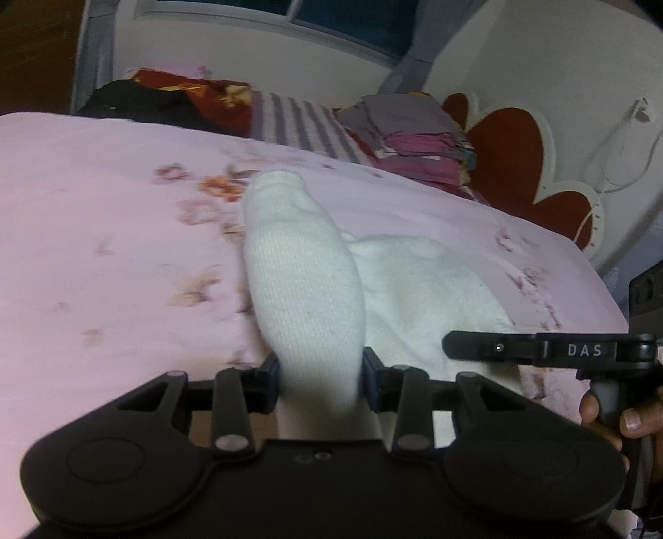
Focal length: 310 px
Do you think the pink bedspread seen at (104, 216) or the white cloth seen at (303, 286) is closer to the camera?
The white cloth.
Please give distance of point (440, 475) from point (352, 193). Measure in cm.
Approx. 43.4cm.
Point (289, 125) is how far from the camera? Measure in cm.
Approx. 127.5cm.
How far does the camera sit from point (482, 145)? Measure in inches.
Approx. 56.5in.
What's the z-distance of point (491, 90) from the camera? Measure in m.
Approx. 1.393m.
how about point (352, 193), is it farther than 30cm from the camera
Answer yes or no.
Yes.
